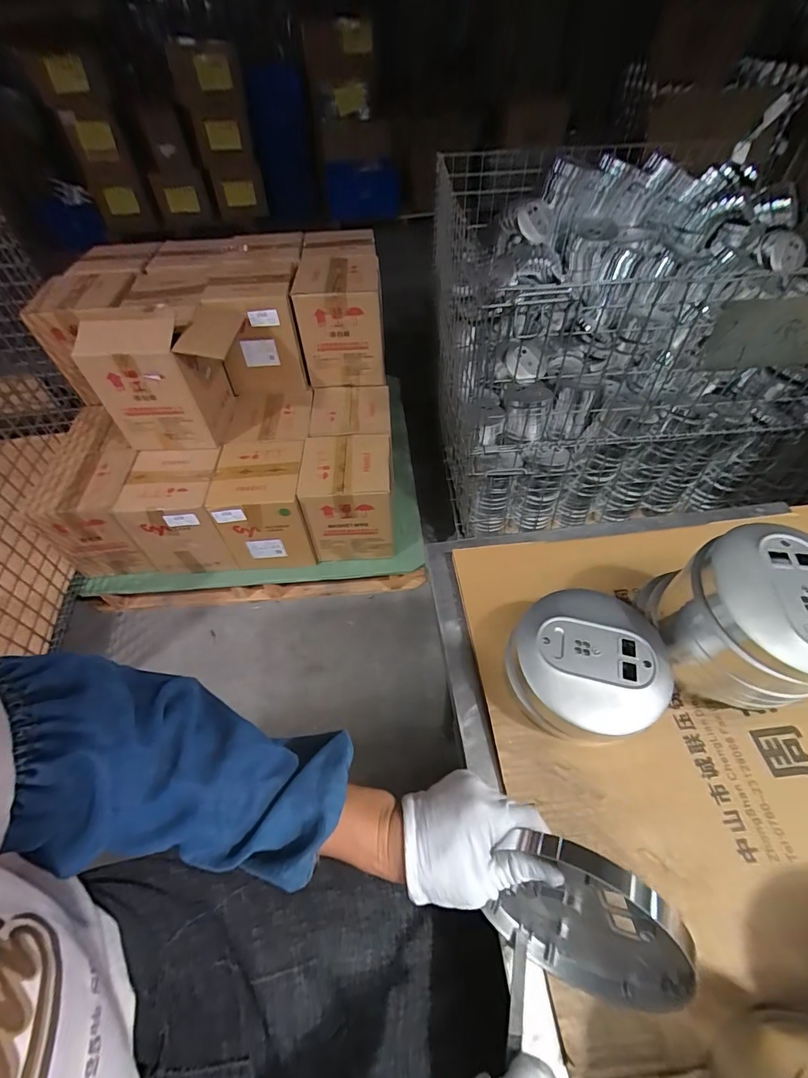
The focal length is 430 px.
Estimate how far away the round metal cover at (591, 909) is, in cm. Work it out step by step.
Opposite edges: (503, 893), (693, 997)
True size ~ 14.3 cm
Apparent size = sqrt((693 - 503)**2 + (997 - 893)**2) = 217 px
Depth = focal length * true size / apparent size = 430 * 14.3 / 217 = 28.3 cm
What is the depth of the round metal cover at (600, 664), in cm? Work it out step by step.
Opposite edges: (505, 664), (670, 665)
True size ~ 15.8 cm
Apparent size = sqrt((670 - 505)**2 + (665 - 664)**2) = 165 px
Depth = focal length * true size / apparent size = 430 * 15.8 / 165 = 41.2 cm
